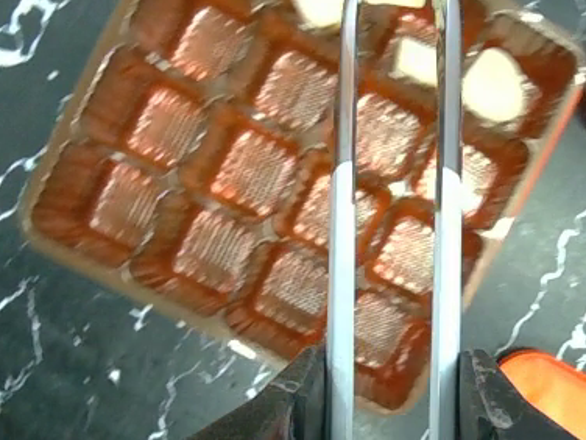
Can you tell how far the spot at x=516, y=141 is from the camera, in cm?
28 centimeters.
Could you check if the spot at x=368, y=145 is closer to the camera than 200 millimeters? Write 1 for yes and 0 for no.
0
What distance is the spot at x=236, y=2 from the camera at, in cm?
32 centimeters.
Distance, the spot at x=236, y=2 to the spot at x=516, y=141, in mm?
138 millimeters.
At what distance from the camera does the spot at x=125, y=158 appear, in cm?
33 centimeters.
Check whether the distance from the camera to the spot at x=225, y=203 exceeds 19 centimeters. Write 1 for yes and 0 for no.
1
